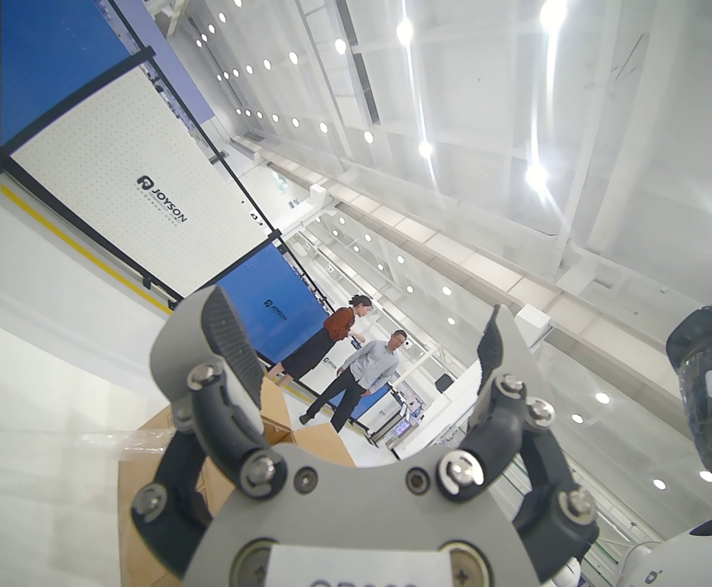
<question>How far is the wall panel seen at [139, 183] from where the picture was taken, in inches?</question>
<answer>It's roughly 69.7 inches from the lens.</answer>
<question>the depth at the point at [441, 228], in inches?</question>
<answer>I'd estimate 351.6 inches.</answer>
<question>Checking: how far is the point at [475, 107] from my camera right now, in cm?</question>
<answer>Estimated at 609.0 centimetres.</answer>
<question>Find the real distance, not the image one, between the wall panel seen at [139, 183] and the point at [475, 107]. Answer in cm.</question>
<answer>Roughly 705.0 centimetres in a straight line.</answer>
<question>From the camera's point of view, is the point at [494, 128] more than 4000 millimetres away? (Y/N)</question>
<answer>Y</answer>
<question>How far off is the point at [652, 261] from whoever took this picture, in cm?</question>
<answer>Its depth is about 518.0 centimetres.</answer>
